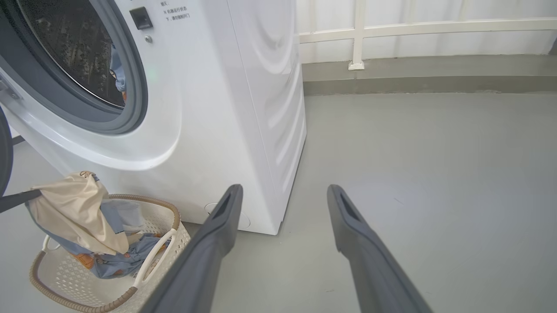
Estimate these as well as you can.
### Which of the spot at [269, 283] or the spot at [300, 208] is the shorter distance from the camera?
the spot at [269, 283]

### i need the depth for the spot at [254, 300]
about 38.7 cm

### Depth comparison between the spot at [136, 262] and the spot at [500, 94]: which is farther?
the spot at [500, 94]

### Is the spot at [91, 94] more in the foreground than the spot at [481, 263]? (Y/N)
N

